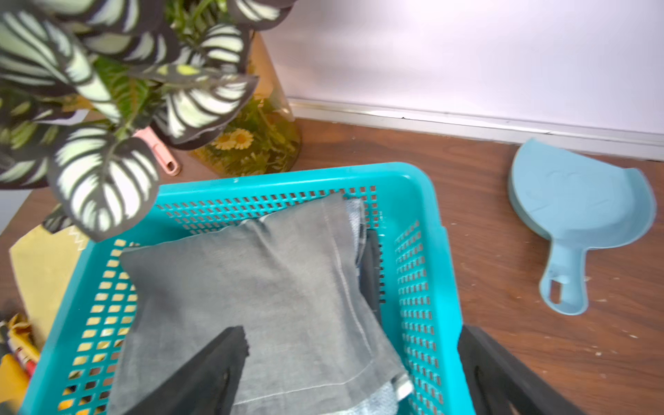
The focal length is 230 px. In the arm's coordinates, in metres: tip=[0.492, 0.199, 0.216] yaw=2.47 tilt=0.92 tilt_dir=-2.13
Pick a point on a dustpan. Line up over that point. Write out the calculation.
Dustpan: at (574, 216)
Going straight down, the gripper lands at: (356, 334)
Error right in the picture: about 0.261 m
Error up in the picture: about 0.119 m
Picture right, in the arm's axes = (cos(yaw), sin(yaw)) = (cos(2.47), sin(2.47)) = (-0.783, 0.622)
Picture up, in the arm's axes = (-sin(yaw), cos(yaw)) = (-0.622, -0.783)
Move = error right * picture right + error up * picture up = 0.261 * (-0.783, 0.622) + 0.119 * (-0.622, -0.783) = (-0.278, 0.069) m
Goal = tip + move = (0.492, 0.199) + (-0.278, 0.069) = (0.214, 0.268) m
Length of the move = sqrt((-0.278)^2 + 0.069^2) = 0.286 m
Lined up already (within 0.02 m)? 0.286 >= 0.02, so no
